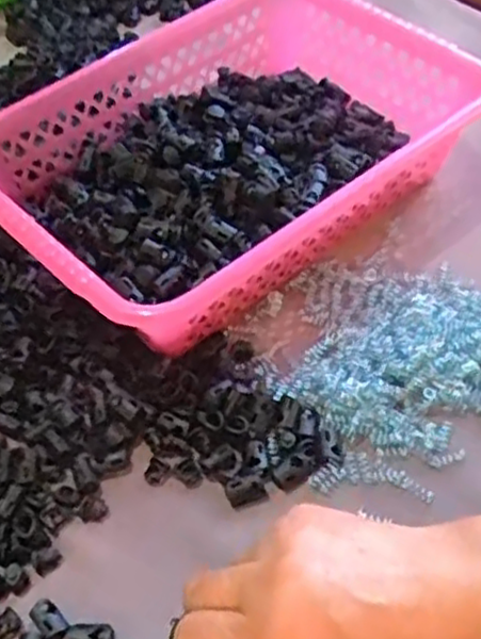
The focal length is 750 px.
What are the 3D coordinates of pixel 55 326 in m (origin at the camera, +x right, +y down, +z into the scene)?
(-0.110, 0.004, 0.445)

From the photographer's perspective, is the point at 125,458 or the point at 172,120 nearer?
the point at 125,458

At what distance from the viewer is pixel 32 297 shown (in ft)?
1.498

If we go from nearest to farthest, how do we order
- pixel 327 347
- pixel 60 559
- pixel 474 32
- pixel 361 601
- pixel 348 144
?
pixel 361 601 → pixel 60 559 → pixel 327 347 → pixel 348 144 → pixel 474 32

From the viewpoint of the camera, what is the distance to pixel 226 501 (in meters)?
0.386

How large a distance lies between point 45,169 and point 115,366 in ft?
0.559

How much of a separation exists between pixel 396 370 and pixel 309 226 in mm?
102

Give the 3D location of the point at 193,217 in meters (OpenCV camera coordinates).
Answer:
(-0.029, -0.062, 0.460)

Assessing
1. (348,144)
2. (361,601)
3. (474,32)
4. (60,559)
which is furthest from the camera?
(474,32)

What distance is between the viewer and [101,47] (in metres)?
0.667

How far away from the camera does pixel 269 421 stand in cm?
40.1

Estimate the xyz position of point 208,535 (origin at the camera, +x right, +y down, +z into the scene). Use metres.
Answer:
(-0.016, 0.109, 0.374)

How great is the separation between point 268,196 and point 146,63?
156mm

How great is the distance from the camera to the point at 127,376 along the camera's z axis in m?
0.430

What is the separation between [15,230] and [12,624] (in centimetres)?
21.3

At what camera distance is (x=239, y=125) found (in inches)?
21.38

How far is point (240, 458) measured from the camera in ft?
1.318

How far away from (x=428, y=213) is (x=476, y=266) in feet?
0.186

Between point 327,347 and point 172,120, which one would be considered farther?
point 172,120

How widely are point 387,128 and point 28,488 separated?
1.178ft

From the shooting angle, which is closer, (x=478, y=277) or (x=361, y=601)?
(x=361, y=601)

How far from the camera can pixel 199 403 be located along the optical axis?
0.412 m

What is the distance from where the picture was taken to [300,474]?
39.3 cm
